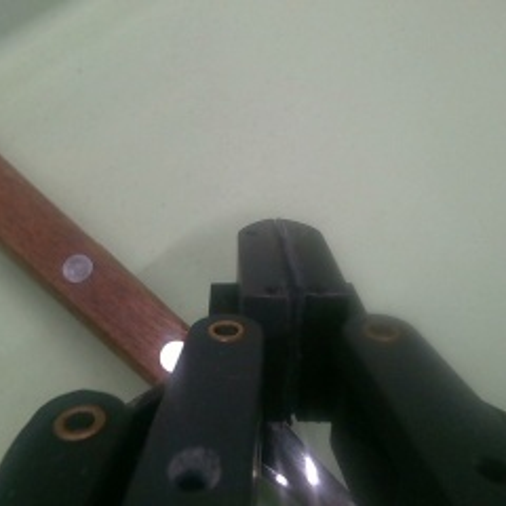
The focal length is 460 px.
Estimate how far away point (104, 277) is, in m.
0.102
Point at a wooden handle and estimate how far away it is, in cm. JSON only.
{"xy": [30, 232], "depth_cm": 10.4}
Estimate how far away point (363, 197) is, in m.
0.124
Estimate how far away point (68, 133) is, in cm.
11.7
